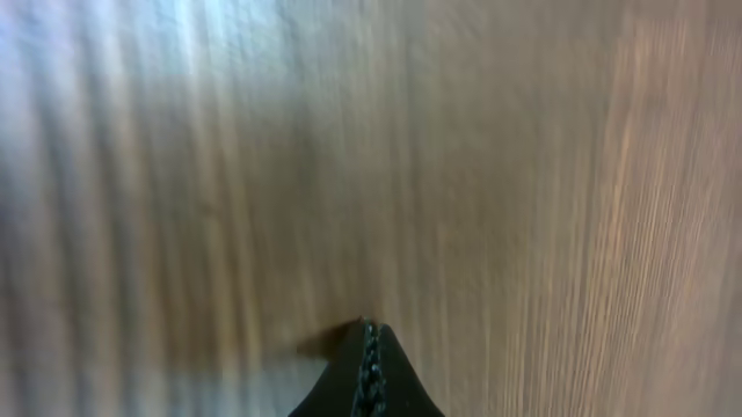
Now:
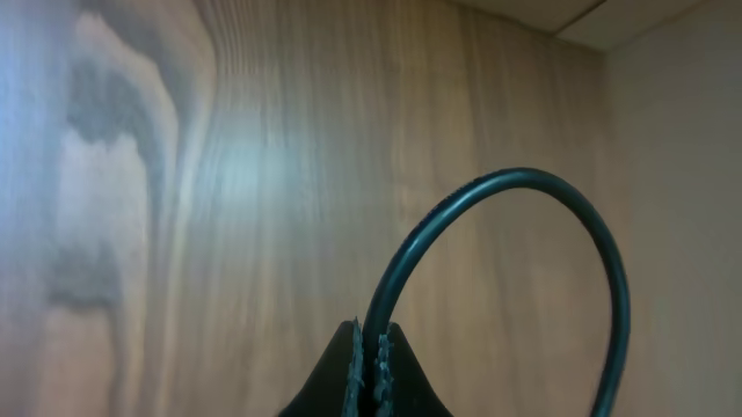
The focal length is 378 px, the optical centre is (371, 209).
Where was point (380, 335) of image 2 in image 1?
on the gripper
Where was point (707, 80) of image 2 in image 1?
out of view
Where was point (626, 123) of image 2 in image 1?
out of view
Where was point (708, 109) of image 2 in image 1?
out of view
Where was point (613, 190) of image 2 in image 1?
out of view
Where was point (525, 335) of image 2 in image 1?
out of view
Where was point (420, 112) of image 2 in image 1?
out of view
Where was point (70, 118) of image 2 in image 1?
out of view
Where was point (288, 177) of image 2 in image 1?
out of view
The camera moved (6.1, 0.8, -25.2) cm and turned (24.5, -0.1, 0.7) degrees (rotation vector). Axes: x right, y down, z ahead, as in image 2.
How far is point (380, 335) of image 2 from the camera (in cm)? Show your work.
Same point in image 1: it moves with the camera, so can't triangulate
Estimated depth: about 8.7 cm
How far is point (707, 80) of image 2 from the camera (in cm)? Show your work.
Same point in image 1: out of view, so can't triangulate
Estimated depth: about 44.7 cm
